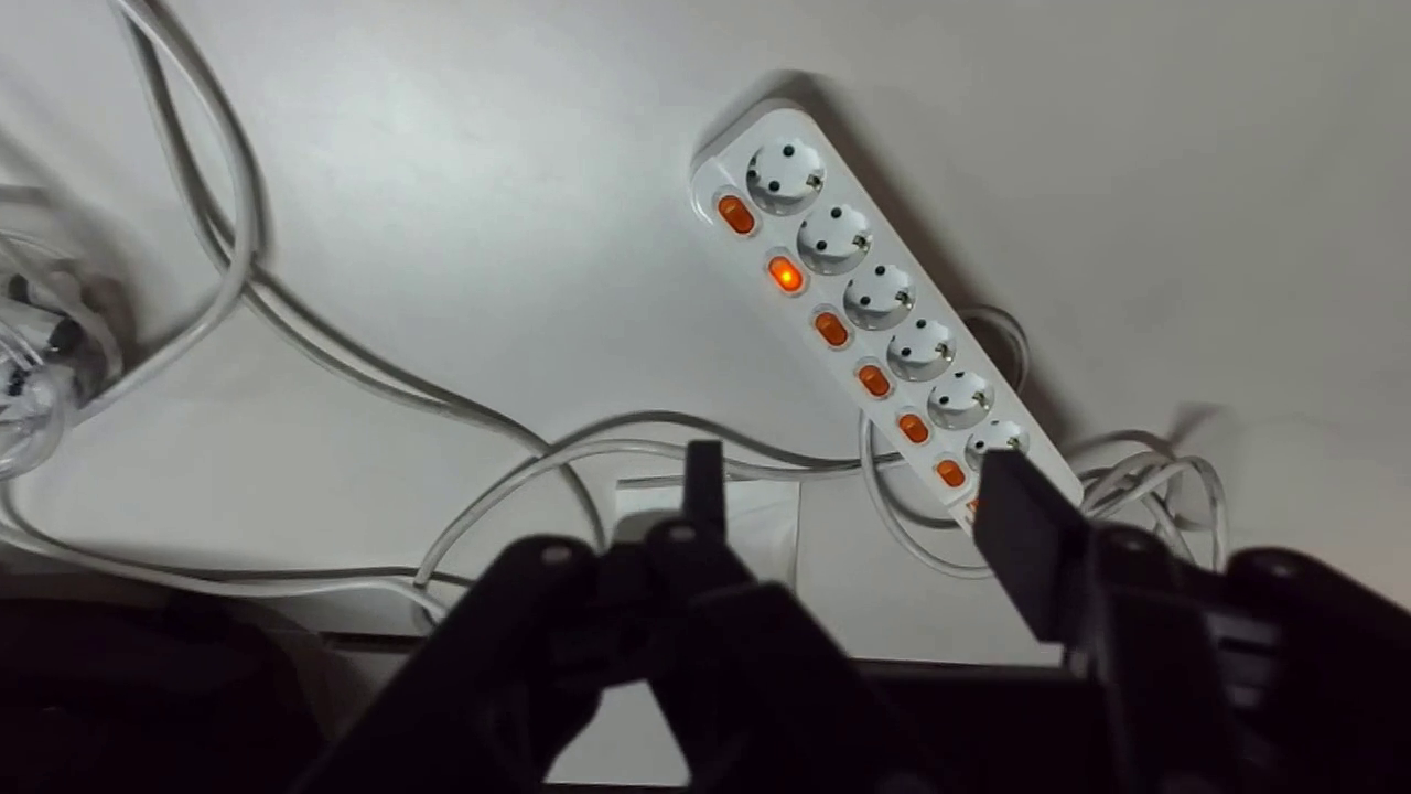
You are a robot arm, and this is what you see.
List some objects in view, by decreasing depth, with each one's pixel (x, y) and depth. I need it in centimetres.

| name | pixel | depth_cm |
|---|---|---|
| white cable | [1135, 479] | 55.2 |
| white cable | [532, 469] | 51.9 |
| white cable | [1006, 326] | 49.4 |
| white cable | [266, 297] | 45.6 |
| clear plastic bag | [57, 353] | 41.6 |
| white power strip | [795, 228] | 41.4 |

